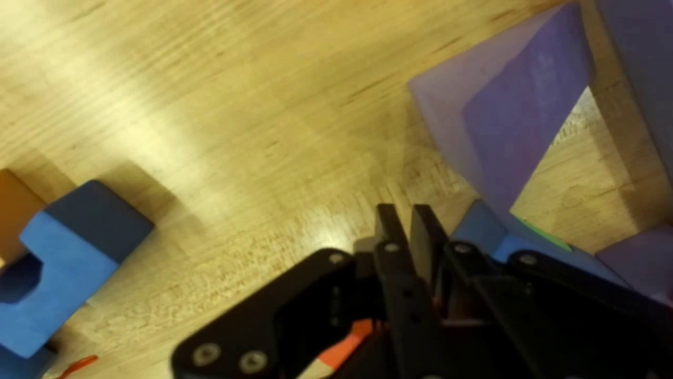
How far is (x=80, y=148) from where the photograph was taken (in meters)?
0.18

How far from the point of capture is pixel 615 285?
4.26 inches

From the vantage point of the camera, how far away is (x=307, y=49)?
0.17m

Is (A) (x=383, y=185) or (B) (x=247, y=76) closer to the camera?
(B) (x=247, y=76)

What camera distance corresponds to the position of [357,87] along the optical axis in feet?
0.57

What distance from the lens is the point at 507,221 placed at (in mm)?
175

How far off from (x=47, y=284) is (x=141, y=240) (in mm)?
40

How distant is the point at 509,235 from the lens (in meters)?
0.16

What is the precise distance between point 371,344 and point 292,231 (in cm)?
11.8

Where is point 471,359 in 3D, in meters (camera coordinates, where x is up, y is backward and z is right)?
(-0.036, -0.083, 0.029)

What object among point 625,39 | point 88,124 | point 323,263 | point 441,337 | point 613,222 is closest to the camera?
point 441,337

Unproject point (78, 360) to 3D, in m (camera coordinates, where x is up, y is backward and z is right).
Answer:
(-0.103, -0.232, -0.155)

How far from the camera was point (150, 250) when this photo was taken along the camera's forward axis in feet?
0.67

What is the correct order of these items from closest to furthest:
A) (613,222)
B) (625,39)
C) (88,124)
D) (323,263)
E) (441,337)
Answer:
1. (441,337)
2. (323,263)
3. (625,39)
4. (88,124)
5. (613,222)

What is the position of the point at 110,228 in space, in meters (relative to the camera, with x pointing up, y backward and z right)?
(-0.018, -0.174, -0.102)

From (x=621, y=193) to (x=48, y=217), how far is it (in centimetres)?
26.2

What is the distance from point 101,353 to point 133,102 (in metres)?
0.15

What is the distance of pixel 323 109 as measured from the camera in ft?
0.58

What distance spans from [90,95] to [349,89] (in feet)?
0.38

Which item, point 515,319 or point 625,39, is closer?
point 515,319

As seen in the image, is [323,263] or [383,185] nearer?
[323,263]

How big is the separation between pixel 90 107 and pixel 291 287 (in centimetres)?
13.9

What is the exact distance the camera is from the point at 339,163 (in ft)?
0.61
